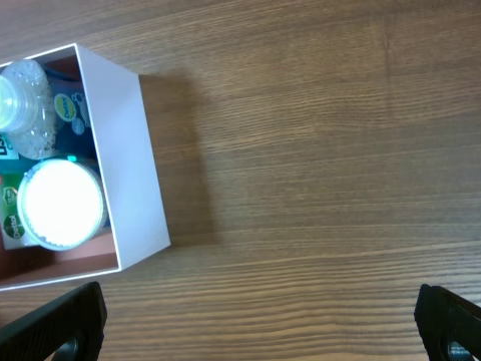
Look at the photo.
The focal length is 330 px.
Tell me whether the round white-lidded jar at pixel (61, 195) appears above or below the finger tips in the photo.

above

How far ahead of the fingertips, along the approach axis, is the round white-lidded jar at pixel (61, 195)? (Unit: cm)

~17.9 cm

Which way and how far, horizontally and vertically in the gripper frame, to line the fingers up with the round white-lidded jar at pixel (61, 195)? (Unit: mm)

183 mm left, 59 mm down

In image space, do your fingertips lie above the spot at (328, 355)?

yes

